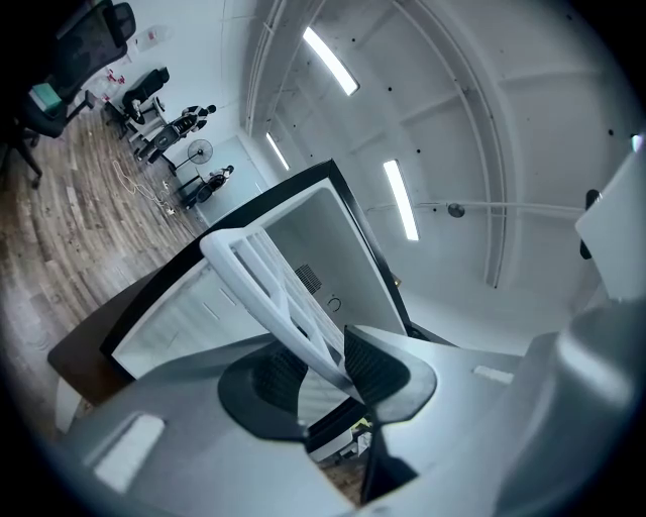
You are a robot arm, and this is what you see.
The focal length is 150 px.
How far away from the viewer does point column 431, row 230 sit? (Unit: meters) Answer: ~2.640 m
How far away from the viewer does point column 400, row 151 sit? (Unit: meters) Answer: ~2.125 m
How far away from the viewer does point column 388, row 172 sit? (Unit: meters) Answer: ~1.713 m
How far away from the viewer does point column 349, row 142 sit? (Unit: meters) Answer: ~2.754 m
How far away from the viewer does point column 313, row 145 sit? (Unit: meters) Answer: ~3.593 m
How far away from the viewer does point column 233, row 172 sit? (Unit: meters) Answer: ~3.660 m
